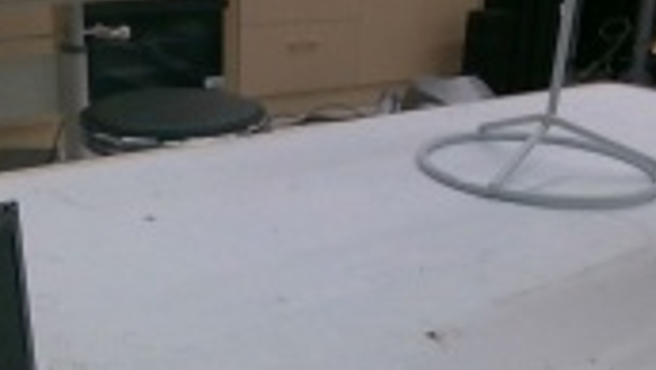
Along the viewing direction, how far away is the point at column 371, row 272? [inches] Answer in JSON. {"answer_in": 14}
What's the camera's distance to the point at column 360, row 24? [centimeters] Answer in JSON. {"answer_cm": 277}
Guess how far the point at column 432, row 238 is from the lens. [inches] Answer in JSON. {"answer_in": 15}
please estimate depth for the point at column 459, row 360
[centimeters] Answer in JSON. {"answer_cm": 28}
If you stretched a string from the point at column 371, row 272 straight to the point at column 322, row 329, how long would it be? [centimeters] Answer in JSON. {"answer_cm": 6}
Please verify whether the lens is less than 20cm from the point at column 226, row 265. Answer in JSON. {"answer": false}
